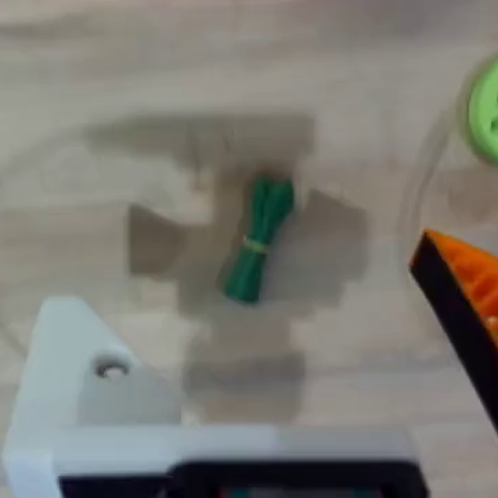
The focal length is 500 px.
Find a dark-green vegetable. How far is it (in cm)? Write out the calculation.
Location: (255, 238)
Edges: (242, 302), (278, 174)
Size in pixels = √((278 - 242)² + (302 - 174)²) = 133 px
Actual size ≈ 10.8 cm
Distance from the camera = focal length × actual size / size in pixels = 500 × 10.8 / 133 = 40.6 cm
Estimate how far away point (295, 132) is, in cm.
40.7
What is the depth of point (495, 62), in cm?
40.1
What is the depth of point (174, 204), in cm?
41.1
